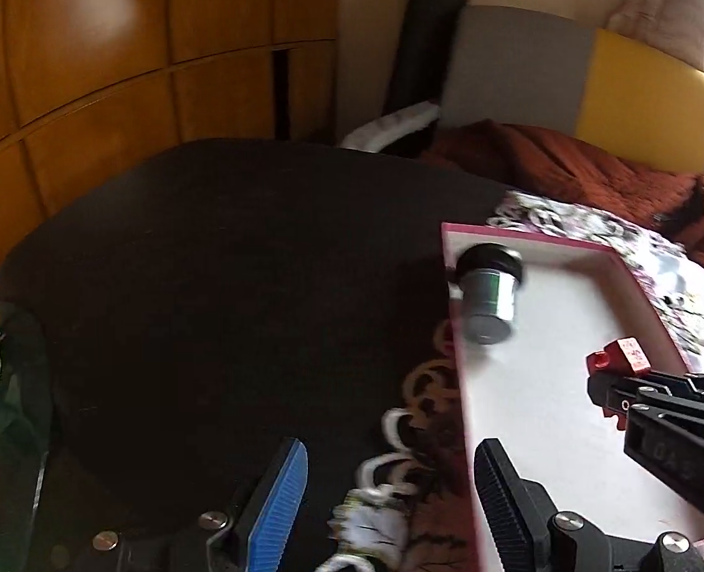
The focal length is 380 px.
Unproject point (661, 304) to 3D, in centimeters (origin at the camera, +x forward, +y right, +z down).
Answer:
(32.5, 34.2, 0.6)

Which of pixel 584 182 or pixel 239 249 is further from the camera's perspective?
pixel 584 182

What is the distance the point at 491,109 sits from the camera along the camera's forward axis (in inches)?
36.34

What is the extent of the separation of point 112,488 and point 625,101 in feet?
3.893

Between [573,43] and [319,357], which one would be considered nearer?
[319,357]

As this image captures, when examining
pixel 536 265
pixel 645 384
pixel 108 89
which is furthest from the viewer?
pixel 108 89

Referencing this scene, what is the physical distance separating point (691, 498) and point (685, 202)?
831mm

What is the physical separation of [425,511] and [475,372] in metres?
0.106

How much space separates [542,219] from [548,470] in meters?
0.320

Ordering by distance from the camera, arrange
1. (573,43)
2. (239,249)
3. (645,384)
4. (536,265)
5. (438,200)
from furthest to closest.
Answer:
(573,43) > (438,200) > (239,249) > (536,265) > (645,384)

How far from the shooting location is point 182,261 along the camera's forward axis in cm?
37.1

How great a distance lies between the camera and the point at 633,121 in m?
0.731

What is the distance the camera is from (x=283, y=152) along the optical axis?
23.97 inches

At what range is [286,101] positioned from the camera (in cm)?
113.8

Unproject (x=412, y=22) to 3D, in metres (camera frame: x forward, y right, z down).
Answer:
(0.987, 0.159, -0.839)

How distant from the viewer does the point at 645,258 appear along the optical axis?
0.386m

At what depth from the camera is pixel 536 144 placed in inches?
29.41

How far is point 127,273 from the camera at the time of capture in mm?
362

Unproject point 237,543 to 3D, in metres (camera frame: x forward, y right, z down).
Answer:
(0.064, -0.026, 0.052)

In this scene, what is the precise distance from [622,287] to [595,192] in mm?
404

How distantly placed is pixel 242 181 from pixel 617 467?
1.771 feet

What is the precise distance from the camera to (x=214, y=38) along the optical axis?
2.649 feet

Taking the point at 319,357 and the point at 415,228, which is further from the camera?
the point at 415,228
